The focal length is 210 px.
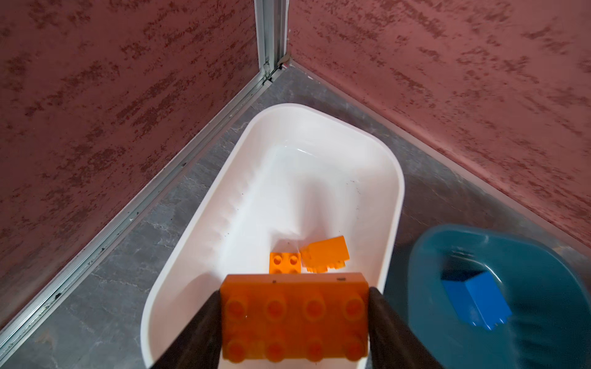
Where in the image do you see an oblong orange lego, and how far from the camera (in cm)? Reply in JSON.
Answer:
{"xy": [294, 322], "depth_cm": 8.2}

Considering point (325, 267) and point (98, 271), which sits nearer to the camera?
point (325, 267)

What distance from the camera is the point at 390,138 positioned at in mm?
296

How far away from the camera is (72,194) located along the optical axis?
0.701 ft

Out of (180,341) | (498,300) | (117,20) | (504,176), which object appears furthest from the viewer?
(504,176)

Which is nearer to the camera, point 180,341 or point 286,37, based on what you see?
point 180,341

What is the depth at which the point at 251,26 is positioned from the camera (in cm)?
30.2

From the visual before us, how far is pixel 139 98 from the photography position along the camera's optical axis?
22.0 centimetres

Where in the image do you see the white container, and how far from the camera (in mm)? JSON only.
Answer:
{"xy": [288, 178], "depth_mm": 259}

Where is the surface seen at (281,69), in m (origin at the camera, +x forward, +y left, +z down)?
(0.346, 0.020, -0.177)

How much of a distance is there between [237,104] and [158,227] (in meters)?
0.221

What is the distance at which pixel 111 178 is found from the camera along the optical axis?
24.1 centimetres

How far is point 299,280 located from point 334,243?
9.5 centimetres

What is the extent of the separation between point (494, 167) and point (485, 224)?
0.078 meters

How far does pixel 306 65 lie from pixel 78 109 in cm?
29.8

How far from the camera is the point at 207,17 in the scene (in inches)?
9.25

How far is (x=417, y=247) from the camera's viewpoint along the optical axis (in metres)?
0.179

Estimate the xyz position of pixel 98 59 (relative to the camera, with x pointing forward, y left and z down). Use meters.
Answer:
(0.172, 0.162, -0.096)

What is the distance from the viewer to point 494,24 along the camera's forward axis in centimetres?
18.8
